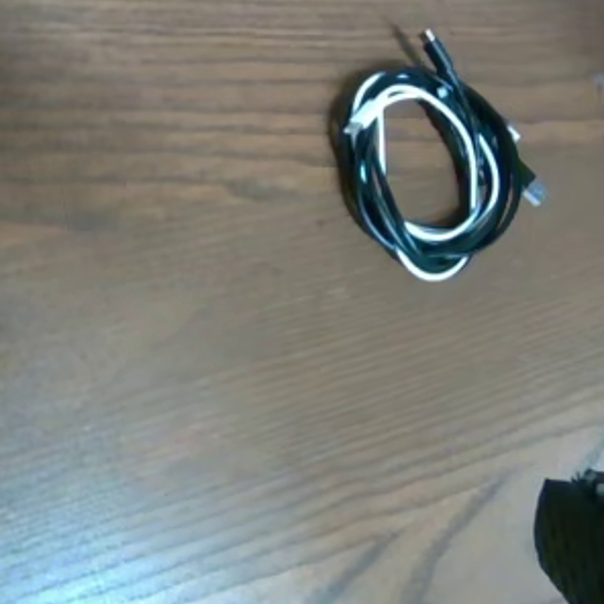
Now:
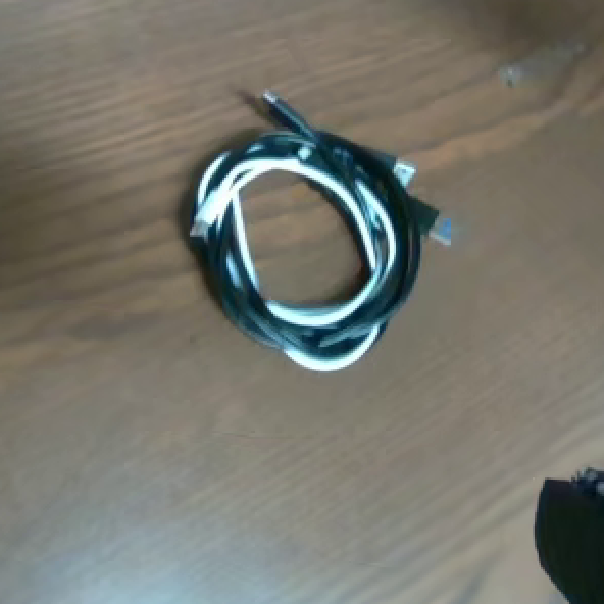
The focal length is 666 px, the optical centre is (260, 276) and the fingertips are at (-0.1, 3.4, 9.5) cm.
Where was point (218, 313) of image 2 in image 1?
[344, 207]
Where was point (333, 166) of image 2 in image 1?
[464, 111]
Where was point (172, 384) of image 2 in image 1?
[298, 255]
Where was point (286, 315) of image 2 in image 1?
[404, 223]
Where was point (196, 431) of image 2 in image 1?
[310, 300]
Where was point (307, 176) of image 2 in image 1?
[442, 113]
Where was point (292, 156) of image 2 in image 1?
[432, 92]
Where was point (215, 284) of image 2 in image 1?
[353, 181]
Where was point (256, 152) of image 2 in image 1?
[404, 79]
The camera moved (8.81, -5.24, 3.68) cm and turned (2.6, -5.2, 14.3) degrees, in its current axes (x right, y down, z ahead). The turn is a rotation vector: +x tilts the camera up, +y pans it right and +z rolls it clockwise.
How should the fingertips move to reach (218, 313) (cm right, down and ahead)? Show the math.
Match in image 1: (344, 207)
Lens distortion: small
Without the rotation = (344, 207) rotated by (-2.6, 5.2, -14.3) degrees = (389, 210)
Parallax in x = 389 - 218 = 171 px
Pixels from centre = 389 - 260 = 129 px
Depth = (focal length * move right - pixels from centre * move ahead) / parallax = (666 * 8.81 - 129 * 3.68) / 171 = (5867.46 - 474.72) / 171 = 5392.74 / 171 = 31.5 cm
Right of the camera = (x - centre x) * depth / focal length = (218 - 260) * 31.5 / 666 = -2.0 cm
Down from the camera = (y - centre y) * depth / focal length = (313 - 276) * 31.5 / 666 = 1.8 cm
Offset = (right, down, depth) - fingertips = (-2.0, 1.8, 31.5) - (-0.1, 3.4, 9.5) = (-1.9, -1.6, 22.0) cm
Is that point where the fingertips would close? no
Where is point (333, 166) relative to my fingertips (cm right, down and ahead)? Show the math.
Match in image 1: (464, 111)
Lens distortion: small
Without the rotation = (464, 111) rotated by (-2.6, 5.2, -14.3) degrees = (484, 85)
Parallax in x = 484 - 333 = 151 px
Pixels from centre = 484 - 260 = 224 px
Depth = (focal length * move right - pixels from centre * move ahead) / parallax = (666 * 8.81 - 224 * 3.68) / 151 = (5867.46 - 824.32) / 151 = 5043.14 / 151 = 33.4 cm
Right of the camera = (x - centre x) * depth / focal length = (333 - 260) * 33.4 / 666 = 3.7 cm
Down from the camera = (y - centre y) * depth / focal length = (166 - 276) * 33.4 / 666 = -5.5 cm
Offset = (right, down, depth) - fingertips = (3.7, -5.5, 33.4) - (-0.1, 3.4, 9.5) = (3.8, -8.9, 23.9) cm
Is that point where the fingertips would close? no
